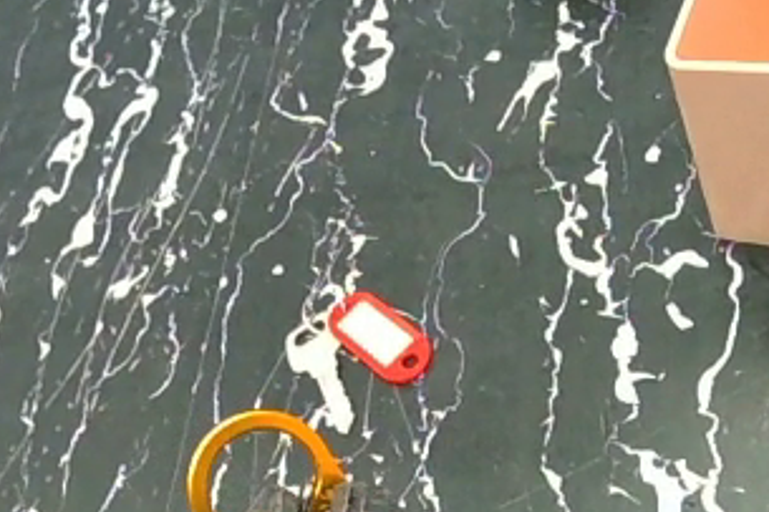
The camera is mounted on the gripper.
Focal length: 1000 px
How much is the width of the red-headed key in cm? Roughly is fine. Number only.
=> 2
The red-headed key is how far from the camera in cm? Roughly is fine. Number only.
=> 37
